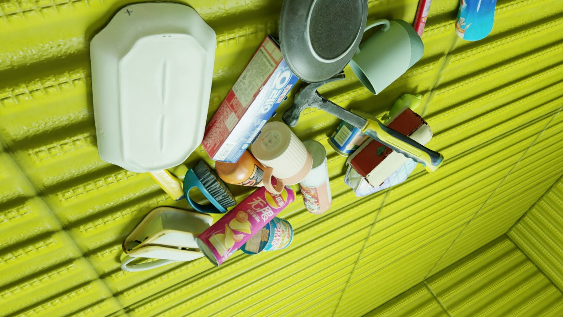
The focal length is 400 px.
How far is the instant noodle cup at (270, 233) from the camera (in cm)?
90.0
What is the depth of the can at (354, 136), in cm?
84.6
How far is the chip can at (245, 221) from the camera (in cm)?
79.7
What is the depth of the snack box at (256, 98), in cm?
62.1
